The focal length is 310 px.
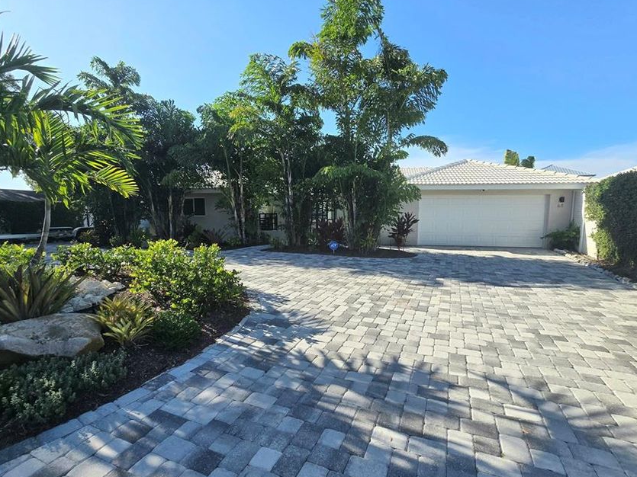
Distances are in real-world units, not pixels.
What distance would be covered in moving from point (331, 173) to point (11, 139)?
6633mm

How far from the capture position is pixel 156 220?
1373cm

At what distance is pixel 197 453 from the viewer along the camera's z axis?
1891 millimetres

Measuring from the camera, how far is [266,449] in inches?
76.0

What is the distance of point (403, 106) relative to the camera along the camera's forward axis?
9225 millimetres

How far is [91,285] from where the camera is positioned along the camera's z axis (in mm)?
4266

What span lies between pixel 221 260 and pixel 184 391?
2329mm

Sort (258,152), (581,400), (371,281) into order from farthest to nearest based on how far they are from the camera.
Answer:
1. (258,152)
2. (371,281)
3. (581,400)

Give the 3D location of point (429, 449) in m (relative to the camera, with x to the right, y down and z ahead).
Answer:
(0.72, 1.37, 1.95)

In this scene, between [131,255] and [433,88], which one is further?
[433,88]

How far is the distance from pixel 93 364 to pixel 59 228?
59.9ft

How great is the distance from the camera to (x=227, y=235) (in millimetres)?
14888

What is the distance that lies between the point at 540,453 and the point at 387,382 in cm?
115

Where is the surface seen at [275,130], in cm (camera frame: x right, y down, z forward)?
(-136, -342, 1003)

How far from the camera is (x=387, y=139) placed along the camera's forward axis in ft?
32.1

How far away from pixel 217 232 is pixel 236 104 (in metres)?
5.90

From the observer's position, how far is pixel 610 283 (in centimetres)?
649

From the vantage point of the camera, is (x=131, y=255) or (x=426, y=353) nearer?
(x=426, y=353)

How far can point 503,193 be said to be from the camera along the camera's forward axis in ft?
42.3

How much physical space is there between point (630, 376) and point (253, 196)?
453 inches

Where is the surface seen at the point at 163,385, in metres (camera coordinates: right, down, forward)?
(-1.33, 1.27, 2.65)

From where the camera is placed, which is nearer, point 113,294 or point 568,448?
point 568,448

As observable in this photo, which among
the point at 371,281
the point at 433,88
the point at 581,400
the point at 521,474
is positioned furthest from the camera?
the point at 433,88
